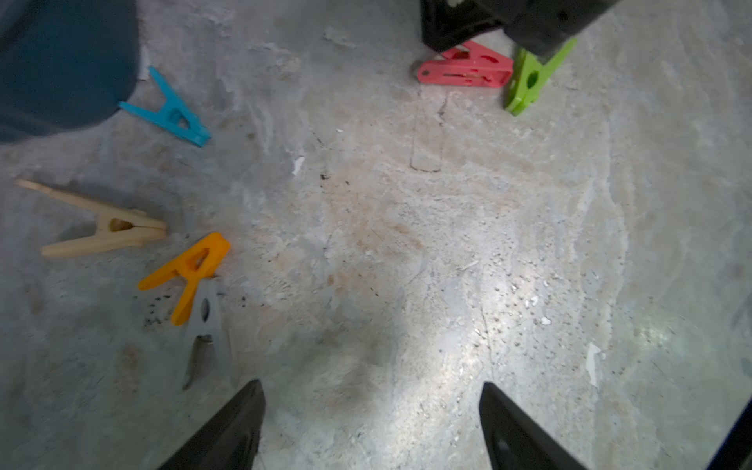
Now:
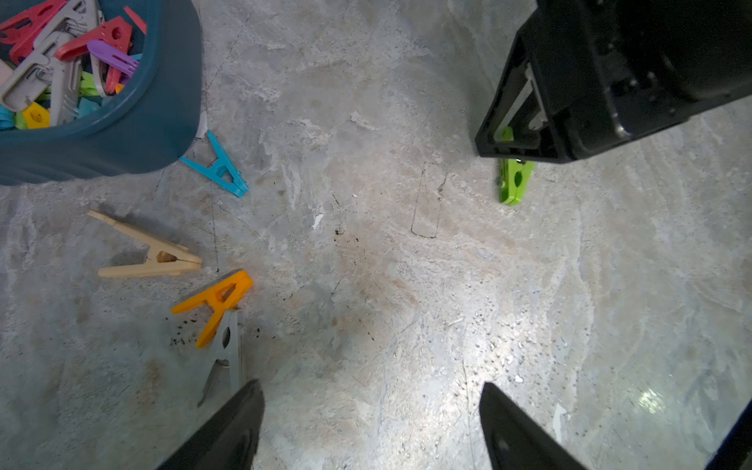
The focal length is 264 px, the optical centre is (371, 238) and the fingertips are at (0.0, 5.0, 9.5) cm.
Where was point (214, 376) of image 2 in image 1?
[199, 355]
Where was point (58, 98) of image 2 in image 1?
out of view
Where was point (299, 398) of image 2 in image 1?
[299, 369]
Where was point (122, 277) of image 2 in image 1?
[73, 255]
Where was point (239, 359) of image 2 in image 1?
[224, 333]
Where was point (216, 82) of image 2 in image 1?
[154, 7]
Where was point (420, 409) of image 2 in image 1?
[437, 365]
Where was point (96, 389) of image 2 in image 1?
[67, 383]
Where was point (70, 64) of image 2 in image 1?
out of view
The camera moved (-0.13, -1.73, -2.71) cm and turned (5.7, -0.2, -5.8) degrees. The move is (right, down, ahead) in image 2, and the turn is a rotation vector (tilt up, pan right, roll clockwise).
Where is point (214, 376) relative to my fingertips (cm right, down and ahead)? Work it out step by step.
Match in image 1: (199, 355)
Lens distortion: small
With the camera's turn undone = (199, 355) rotated by (-5.7, 0.2, 5.8) degrees = (179, 368)
Disparity in x = 179 − 214 = -35 px
Pixels from centre = 179 − 371 = -192 px
Depth = (focal length × move right − pixels from centre × move ahead) ÷ disparity = (264 × (-0.13) − (-192) × (-2.71)) ÷ (-35) = (-34.32 − 520.32) ÷ (-35) = -554.64 ÷ (-35) = 15.8 cm
Right of the camera ≈ -9.4 cm
Down from the camera ≈ 7.7 cm
Offset = (right, down, depth) − fingertips = (-9.4, 7.7, 15.8) − (0.0, 5.0, 9.5) = (-9.4, 2.7, 6.3) cm
Between the fingers? no
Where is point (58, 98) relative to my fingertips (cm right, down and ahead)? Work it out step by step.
Match in image 1: out of view, so can't triangulate
Depth ≈ 16.8 cm
Right of the camera ≈ -20.0 cm
Down from the camera ≈ -8.4 cm
Offset = (right, down, depth) − fingertips = (-20.0, -8.4, 16.8) − (0.0, 5.0, 9.5) = (-20.0, -13.4, 7.3) cm
Between the fingers? no
